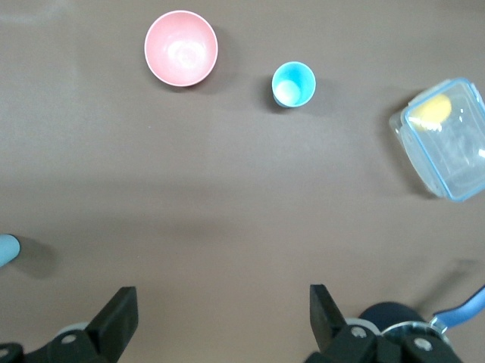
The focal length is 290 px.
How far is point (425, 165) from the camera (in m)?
0.544
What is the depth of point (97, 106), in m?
0.592
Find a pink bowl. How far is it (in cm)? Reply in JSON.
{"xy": [180, 41], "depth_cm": 56.2}
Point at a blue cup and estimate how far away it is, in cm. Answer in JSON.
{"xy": [293, 83], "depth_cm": 58.0}
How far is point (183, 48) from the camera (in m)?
0.567
